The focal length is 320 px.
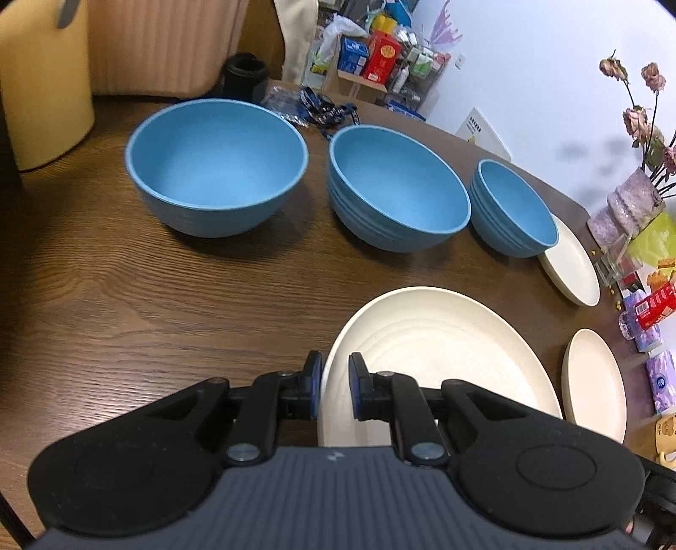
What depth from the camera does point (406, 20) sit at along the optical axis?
5.627 feet

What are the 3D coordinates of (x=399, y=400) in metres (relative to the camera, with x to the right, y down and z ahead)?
(0.018, 0.035, 0.089)

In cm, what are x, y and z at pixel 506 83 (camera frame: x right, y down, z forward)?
(78.2, -91.9, 108.8)

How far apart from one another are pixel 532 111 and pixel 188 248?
1.343m

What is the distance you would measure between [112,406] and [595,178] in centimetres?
119.7

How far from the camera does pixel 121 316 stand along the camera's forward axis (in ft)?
0.652

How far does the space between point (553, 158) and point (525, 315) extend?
90.0 centimetres

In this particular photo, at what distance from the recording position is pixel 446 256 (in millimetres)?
352

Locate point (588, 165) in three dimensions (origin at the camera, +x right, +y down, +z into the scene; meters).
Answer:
(0.822, -0.383, 0.738)

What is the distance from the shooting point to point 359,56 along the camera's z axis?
1.477m

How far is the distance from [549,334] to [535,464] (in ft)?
1.286

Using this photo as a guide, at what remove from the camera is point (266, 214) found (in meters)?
0.231

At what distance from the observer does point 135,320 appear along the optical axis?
20.2cm

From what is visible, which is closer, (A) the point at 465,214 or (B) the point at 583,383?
(A) the point at 465,214

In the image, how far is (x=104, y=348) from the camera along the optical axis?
0.597ft

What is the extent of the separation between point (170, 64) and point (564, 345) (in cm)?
64.8

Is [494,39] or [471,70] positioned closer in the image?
[494,39]

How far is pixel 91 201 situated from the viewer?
0.765ft

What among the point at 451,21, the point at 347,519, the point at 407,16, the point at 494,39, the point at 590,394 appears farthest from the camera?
the point at 407,16

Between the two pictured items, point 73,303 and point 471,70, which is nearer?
point 73,303

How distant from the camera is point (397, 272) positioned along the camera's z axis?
0.312 meters

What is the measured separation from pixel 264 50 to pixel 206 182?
1.409 feet

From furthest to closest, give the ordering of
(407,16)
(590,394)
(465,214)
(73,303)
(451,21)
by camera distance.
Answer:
(407,16) → (451,21) → (590,394) → (465,214) → (73,303)
